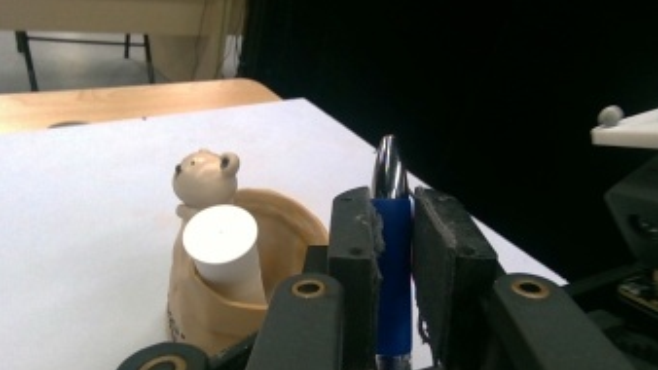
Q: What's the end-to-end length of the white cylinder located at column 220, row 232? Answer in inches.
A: It's 1.4 in long.
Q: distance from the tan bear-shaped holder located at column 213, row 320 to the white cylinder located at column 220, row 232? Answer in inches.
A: About 1.4 in apart.
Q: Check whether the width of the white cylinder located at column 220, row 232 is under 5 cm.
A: Yes
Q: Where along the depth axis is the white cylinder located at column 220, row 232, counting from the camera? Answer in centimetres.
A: About 15.5 cm.
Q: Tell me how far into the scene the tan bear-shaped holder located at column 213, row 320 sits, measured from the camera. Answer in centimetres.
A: 16.2 cm.
